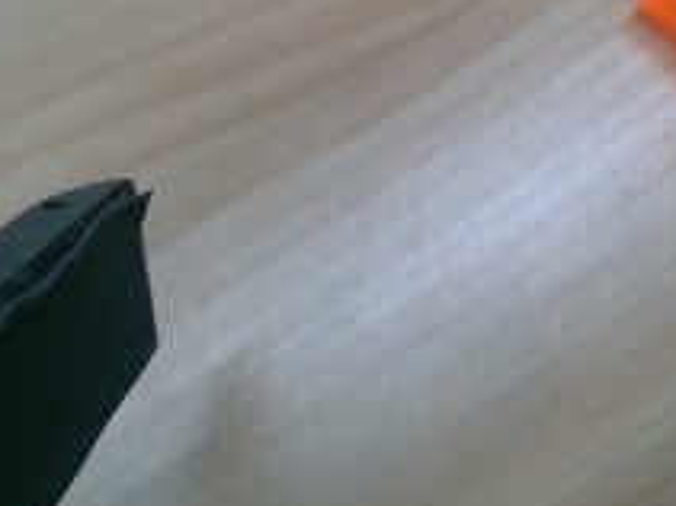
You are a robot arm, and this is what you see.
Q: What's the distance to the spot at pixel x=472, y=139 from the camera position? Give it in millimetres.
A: The distance between the lens and the spot at pixel x=472, y=139 is 144 millimetres.
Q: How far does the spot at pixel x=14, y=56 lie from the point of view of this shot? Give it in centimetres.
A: The camera is separated from the spot at pixel x=14, y=56 by 15.9 centimetres.
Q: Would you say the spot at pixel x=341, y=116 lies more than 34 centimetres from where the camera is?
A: no
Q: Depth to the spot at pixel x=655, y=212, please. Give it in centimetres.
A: From the lens, the spot at pixel x=655, y=212 is about 13.5 centimetres away.
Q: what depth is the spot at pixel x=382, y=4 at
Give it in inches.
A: From the lens, the spot at pixel x=382, y=4 is about 6.3 inches away.
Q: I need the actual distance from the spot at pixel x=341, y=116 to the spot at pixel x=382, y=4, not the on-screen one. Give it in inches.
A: The straight-line distance between the spot at pixel x=341, y=116 and the spot at pixel x=382, y=4 is 1.3 inches.
